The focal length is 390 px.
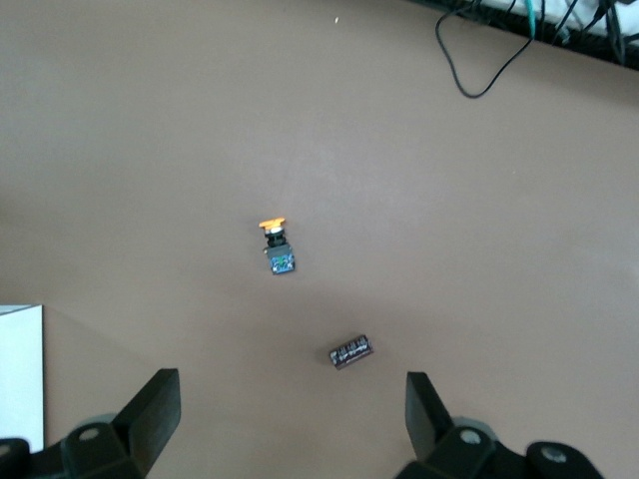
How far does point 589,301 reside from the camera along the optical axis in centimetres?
59.1

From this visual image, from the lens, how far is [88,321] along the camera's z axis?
1.976ft

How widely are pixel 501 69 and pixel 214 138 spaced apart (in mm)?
447

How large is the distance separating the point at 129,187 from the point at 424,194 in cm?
45.3

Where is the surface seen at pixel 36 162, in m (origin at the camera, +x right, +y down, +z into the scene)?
(-0.442, -0.122, 0.593)

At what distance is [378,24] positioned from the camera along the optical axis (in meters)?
0.576

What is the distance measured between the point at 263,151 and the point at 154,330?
1.073 ft

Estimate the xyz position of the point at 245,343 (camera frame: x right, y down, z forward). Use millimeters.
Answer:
(-120, 160, 601)

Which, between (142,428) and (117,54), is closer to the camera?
(142,428)

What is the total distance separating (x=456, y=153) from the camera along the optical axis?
0.583 m

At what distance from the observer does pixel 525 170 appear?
583mm

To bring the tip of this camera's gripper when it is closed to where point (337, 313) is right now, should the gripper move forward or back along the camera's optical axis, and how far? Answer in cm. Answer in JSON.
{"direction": "forward", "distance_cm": 43.3}

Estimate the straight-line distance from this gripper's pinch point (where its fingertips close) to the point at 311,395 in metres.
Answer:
0.476

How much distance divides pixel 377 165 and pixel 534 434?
488 millimetres

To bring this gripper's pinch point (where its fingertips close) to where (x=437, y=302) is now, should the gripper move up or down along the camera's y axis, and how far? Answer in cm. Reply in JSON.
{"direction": "down", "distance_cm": 3.5}

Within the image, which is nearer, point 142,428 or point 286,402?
point 142,428

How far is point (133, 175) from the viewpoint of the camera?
59.1cm

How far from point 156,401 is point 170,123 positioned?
54.4 cm

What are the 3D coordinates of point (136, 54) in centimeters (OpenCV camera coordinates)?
(-28.3, -28.4, 58.3)

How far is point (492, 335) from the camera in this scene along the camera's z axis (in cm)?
59.5

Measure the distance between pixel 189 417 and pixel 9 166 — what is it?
48.2 centimetres

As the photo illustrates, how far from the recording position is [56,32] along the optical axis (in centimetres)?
58.3

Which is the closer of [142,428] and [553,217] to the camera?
[142,428]

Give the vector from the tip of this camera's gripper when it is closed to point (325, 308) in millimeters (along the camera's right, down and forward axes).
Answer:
(17, 45, 433)

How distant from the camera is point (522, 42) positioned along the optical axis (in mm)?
576
